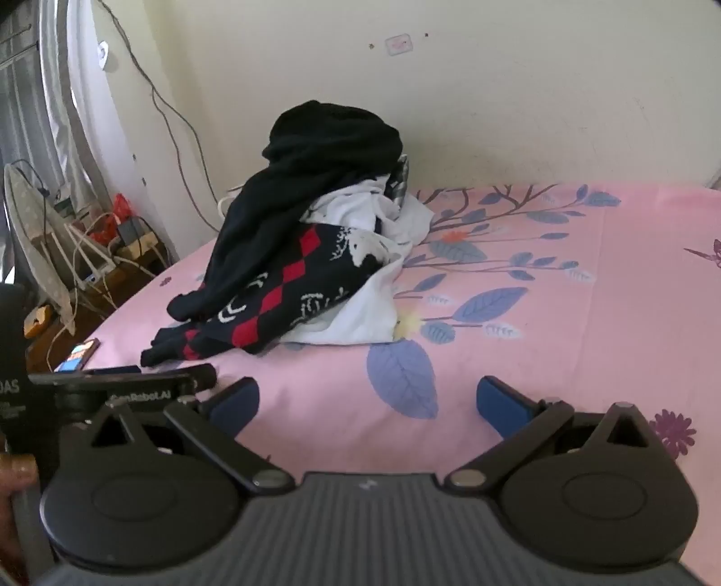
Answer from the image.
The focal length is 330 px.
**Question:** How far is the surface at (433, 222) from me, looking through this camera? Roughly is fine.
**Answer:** I'd estimate 0.37 m.

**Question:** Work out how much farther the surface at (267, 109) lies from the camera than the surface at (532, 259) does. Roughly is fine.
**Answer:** Looks like 0.21 m.

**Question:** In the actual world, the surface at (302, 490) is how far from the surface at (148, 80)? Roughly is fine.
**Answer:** Estimated: 0.91 m.

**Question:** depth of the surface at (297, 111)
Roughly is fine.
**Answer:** That's 0.31 m.

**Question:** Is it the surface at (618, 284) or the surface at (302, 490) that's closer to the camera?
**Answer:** The nearer one is the surface at (302, 490).

